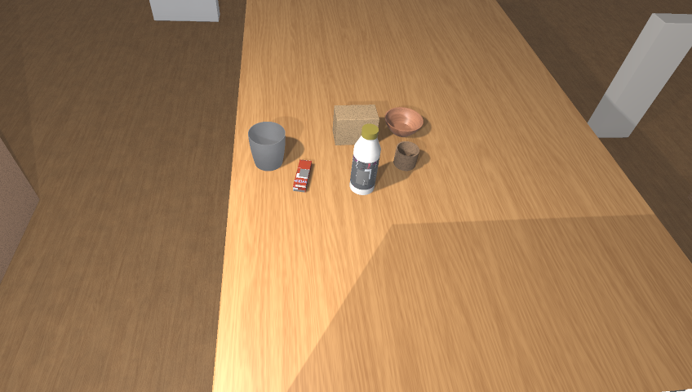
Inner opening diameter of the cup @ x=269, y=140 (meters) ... 0.069 metres
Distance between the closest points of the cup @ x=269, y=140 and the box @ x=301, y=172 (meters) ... 0.033 metres
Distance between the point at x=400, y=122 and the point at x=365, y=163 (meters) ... 0.263 metres
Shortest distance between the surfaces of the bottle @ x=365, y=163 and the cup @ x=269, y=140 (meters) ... 0.139 metres
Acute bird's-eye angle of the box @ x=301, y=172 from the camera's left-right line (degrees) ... 84 deg
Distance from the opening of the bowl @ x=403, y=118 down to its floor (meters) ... 0.030 metres
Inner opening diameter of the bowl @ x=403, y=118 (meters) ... 0.082 metres
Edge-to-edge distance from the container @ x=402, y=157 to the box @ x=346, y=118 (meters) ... 0.058 metres
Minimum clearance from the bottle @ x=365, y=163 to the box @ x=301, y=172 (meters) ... 0.083 metres
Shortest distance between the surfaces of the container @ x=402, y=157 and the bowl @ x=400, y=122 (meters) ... 0.041 metres
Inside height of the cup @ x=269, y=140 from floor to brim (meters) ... 0.067 metres
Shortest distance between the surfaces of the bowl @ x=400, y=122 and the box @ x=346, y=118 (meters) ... 0.026 metres
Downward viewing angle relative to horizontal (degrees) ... 47 deg
